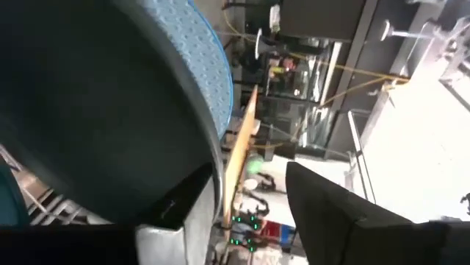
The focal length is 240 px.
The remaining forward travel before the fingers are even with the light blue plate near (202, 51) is 8.5 centimeters.
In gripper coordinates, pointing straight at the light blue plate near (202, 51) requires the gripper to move up.
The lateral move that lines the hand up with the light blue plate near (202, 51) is 3.3 centimeters left.
